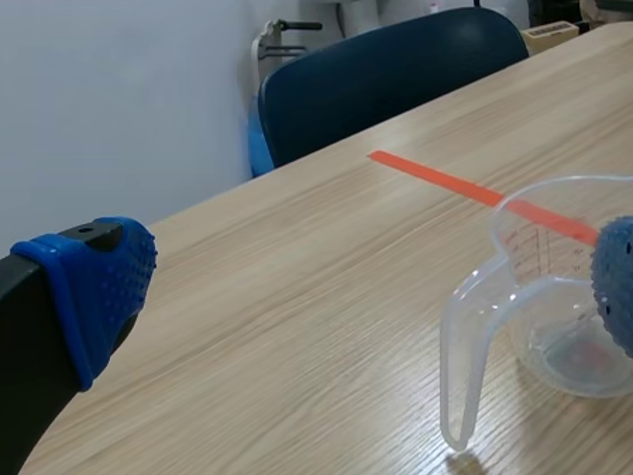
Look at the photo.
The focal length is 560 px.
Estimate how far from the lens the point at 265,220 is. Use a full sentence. Looking through the camera, the point at 265,220 is about 51.5 cm away.
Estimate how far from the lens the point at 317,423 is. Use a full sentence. Looking through the camera, the point at 317,423 is about 30.4 cm away.
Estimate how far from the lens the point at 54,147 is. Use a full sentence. Looking through the camera, the point at 54,147 is about 91.4 cm away.
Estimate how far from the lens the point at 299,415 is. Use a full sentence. Looking through the camera, the point at 299,415 is about 31.1 cm away.
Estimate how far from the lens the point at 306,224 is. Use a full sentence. Looking through the camera, the point at 306,224 is about 49.1 cm away.
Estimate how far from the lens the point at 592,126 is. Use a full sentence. Looking through the camera, the point at 592,126 is about 54.0 cm away.
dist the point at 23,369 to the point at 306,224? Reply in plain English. Straight-line distance, the point at 23,369 to the point at 306,224: 41.2 cm.
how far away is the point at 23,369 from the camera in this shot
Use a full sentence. Measured from the camera, the point at 23,369 is 8.2 cm away.
